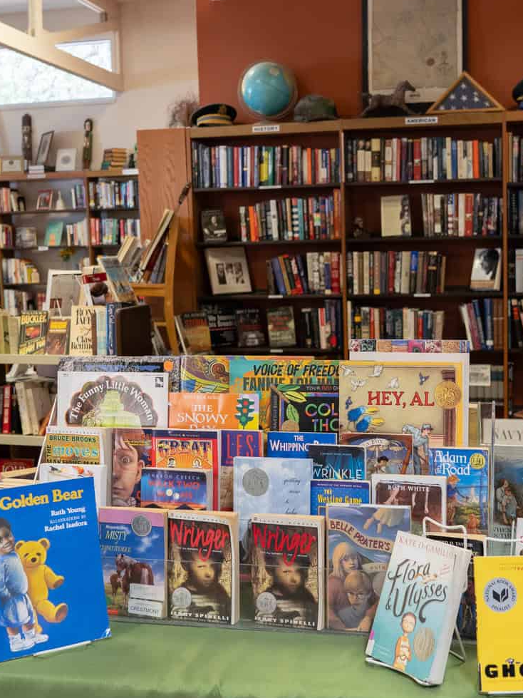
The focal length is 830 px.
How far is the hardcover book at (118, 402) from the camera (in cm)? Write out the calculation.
Edge pixels: (56, 398), (168, 399)
True size: about 26.5 cm
Size in pixels = sqrt((168 - 56)^2 + (399 - 398)^2) = 112 px
Depth = focal length * true size / size in pixels = 830 * 26.5 / 112 = 196.4 cm
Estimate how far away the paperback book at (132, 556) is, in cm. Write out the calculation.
Edge pixels: (132, 508), (132, 618)
True size: about 21.6 cm
Size in pixels = 618 - 508 = 110 px
Depth = focal length * true size / size in pixels = 830 * 21.6 / 110 = 163.0 cm
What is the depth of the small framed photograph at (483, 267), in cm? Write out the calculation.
Edge pixels: (485, 248), (485, 290)
True size: about 24.5 cm
Size in pixels = 290 - 248 = 42 px
Depth = focal length * true size / size in pixels = 830 * 24.5 / 42 = 484.2 cm
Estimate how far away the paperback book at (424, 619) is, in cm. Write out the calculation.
Edge pixels: (435, 539), (402, 675)
True size: about 24.1 cm
Size in pixels = sqrt((435 - 402)^2 + (675 - 539)^2) = 140 px
Depth = focal length * true size / size in pixels = 830 * 24.1 / 140 = 142.9 cm
